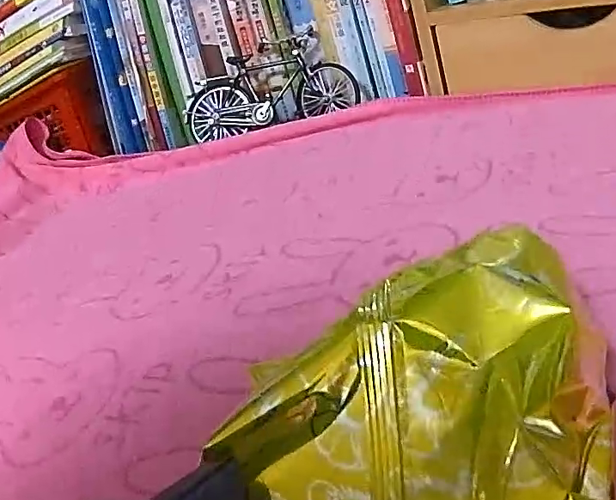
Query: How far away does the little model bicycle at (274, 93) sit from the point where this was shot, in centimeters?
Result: Approximately 62.8 cm.
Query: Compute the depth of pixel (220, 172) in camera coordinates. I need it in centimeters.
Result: Approximately 55.0 cm.
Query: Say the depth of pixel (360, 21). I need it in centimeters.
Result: Approximately 58.1 cm.
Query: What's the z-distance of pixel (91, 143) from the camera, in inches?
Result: Approximately 27.4 in.
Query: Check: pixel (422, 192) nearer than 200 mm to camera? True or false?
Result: False.
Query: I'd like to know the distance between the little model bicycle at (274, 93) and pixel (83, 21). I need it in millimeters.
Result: Approximately 244 mm.
